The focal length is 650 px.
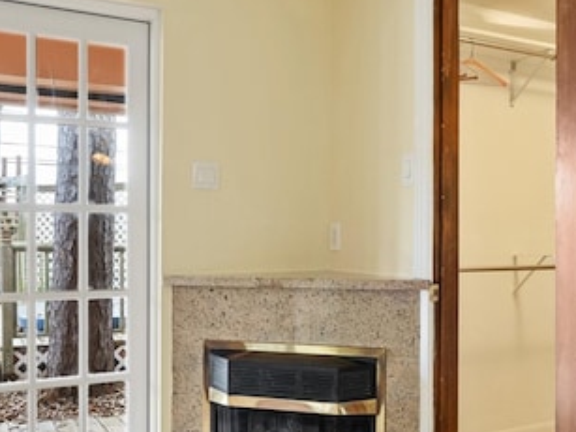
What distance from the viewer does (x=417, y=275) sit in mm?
2572

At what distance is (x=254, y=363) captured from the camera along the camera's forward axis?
8.64ft

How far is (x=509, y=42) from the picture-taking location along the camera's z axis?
3.63m

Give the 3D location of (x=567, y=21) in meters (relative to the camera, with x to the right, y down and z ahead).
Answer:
(0.78, -0.54, 1.82)

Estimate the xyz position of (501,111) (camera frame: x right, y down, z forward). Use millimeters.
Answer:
(1217, -588, 3682)

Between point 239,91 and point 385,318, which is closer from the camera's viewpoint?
point 385,318

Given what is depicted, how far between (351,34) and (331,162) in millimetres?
613

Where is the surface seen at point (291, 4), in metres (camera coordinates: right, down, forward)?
(0.02, -1.02, 3.22)

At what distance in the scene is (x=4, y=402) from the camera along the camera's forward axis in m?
2.70

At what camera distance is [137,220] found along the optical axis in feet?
9.64

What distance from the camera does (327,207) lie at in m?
3.26

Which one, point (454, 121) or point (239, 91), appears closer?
point (454, 121)

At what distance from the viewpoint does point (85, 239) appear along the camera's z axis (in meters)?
2.83

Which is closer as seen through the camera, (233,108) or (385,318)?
(385,318)

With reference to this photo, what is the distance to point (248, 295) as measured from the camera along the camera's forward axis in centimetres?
278

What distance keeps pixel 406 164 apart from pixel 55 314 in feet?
5.26

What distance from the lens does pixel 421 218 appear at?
2.57 meters

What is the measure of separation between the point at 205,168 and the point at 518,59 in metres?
1.95

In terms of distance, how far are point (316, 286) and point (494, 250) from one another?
1442 millimetres

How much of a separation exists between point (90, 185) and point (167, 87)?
1.77 ft

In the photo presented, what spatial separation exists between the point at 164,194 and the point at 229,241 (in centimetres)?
37
